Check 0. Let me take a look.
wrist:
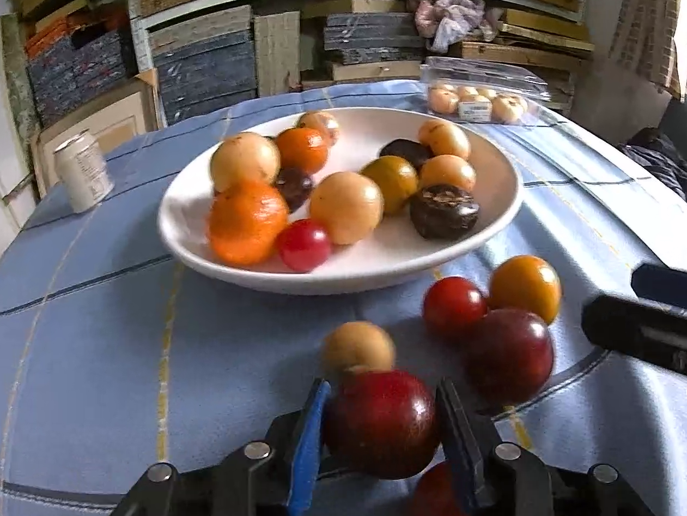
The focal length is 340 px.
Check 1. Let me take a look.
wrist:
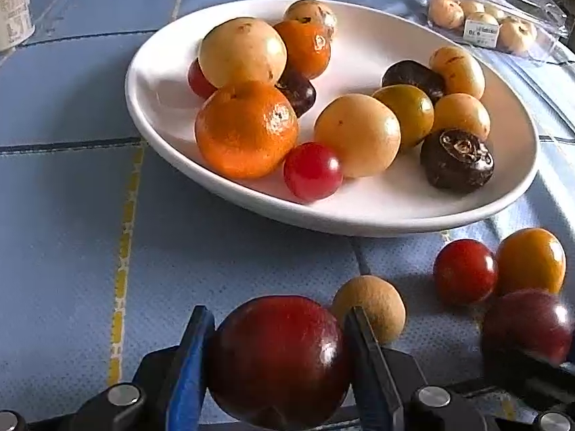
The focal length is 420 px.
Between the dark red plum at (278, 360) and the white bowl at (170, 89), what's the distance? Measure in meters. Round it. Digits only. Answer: 0.20
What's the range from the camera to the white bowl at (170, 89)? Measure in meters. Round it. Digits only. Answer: 0.24
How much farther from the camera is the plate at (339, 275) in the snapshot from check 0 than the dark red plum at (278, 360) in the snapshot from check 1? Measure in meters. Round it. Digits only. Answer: 0.04
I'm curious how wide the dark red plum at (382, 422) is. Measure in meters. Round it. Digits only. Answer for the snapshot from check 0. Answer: 0.04
